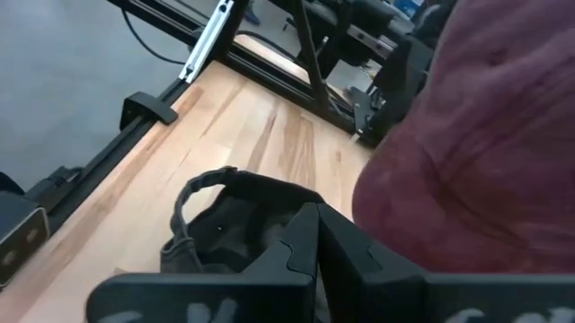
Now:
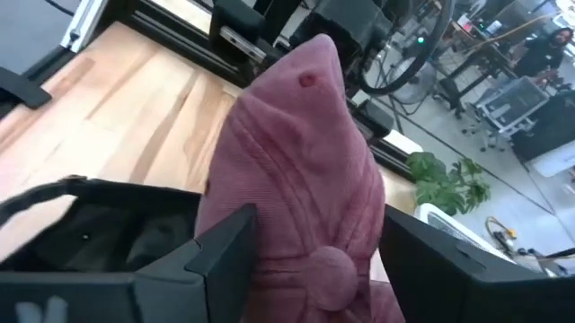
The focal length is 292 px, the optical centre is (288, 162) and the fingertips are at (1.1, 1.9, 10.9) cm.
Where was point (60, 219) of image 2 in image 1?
[212, 205]
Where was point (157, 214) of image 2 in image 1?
[277, 209]
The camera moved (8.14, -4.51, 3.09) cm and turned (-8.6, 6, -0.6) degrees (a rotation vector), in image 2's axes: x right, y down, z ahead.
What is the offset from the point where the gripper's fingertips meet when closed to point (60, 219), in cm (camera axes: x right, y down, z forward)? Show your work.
Same point in image 1: (212, 205)
Lens distortion: small
Corrected for the turn = (212, 205) rotated by (8.6, -6, 0.6) degrees = (179, 161)
Disparity in x = 179 − 60 = 119 px
Pixels from centre = 179 − 288 = -109 px
Depth = (focal length × move right − pixels from centre × move ahead) ÷ disparity = (292 × 8.14 − (-109) × 3.09) ÷ 119 = (2376.88 − (-336.81)) ÷ 119 = 2713.69 ÷ 119 = 22.8 cm
Right of the camera ≈ -18.0 cm
Down from the camera ≈ 4.5 cm
Offset = (right, down, depth) − fingertips = (-18.0, 4.5, 22.8) − (1.1, 1.9, 10.9) = (-19.1, 2.6, 11.9) cm
Is that point where the fingertips would close? no
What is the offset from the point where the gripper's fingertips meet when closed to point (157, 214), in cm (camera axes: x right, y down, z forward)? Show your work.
Same point in image 1: (277, 209)
Lens distortion: small
Corrected for the turn = (277, 209) rotated by (8.6, -6, 0.6) degrees = (246, 165)
Disparity in x = 246 − 157 = 89 px
Pixels from centre = 246 − 288 = -42 px
Depth = (focal length × move right − pixels from centre × move ahead) ÷ disparity = (292 × 8.14 − (-42) × 3.09) ÷ 89 = (2376.88 − (-129.78)) ÷ 89 = 2506.66 ÷ 89 = 28.2 cm
Right of the camera = (x − centre x) × depth ÷ focal length = (157 − 288) × 28.2 ÷ 292 = -12.7 cm
Down from the camera = (y − centre y) × depth ÷ focal length = (214 − 162) × 28.2 ÷ 292 = 5.0 cm
Offset = (right, down, depth) − fingertips = (-12.7, 5.0, 28.2) − (1.1, 1.9, 10.9) = (-13.8, 3.1, 17.3) cm
Is that point where the fingertips would close? no
